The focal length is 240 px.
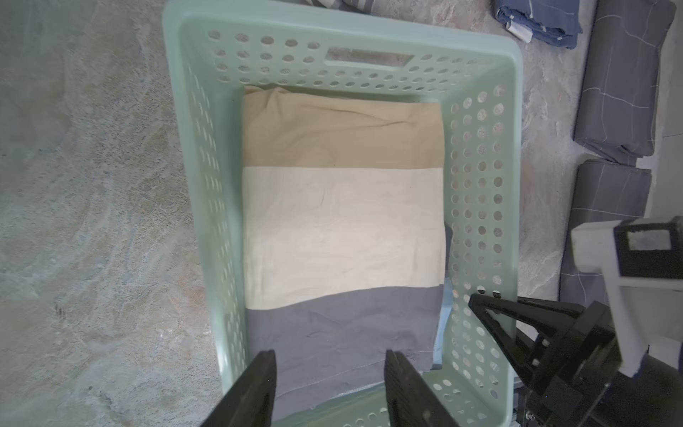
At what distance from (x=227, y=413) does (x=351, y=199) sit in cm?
16.1

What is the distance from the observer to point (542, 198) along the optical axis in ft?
1.180

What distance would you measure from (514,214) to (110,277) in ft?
1.077

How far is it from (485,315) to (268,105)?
0.257 meters

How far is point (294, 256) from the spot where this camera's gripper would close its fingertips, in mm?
111

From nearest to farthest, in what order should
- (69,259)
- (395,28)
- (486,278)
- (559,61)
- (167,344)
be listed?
(395,28), (69,259), (167,344), (486,278), (559,61)

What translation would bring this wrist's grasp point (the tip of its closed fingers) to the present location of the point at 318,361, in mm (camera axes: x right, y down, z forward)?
(-16, 73, 126)

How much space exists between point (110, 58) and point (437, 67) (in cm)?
24.4

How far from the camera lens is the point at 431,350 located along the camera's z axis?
266mm

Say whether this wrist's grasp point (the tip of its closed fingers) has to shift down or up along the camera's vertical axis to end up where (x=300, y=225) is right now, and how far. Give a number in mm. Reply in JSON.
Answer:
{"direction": "up", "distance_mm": 45}

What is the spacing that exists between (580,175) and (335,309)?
44.5cm

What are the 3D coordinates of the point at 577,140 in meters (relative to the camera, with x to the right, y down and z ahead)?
(0.376, -0.114, 0.371)

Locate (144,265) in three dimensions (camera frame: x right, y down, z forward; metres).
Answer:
(-0.151, 0.035, 0.189)

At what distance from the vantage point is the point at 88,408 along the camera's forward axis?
0.183 m

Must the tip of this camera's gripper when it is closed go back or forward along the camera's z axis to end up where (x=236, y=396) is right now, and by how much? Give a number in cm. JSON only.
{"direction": "back", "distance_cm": 2.8}

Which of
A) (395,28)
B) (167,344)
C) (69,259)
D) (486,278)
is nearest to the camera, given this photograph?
(395,28)

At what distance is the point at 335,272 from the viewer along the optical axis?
0.211 meters

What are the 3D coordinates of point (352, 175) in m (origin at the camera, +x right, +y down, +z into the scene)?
(0.014, -0.034, 0.203)

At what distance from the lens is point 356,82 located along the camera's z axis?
19.8 cm

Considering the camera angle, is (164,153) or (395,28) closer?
(395,28)

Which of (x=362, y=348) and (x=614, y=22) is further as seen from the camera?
(x=614, y=22)

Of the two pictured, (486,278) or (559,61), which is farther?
(559,61)

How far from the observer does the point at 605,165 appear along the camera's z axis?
0.395 meters

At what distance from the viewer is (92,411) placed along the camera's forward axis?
0.184 metres

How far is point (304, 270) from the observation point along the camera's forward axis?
0.203 meters

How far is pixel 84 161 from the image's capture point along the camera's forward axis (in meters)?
0.172
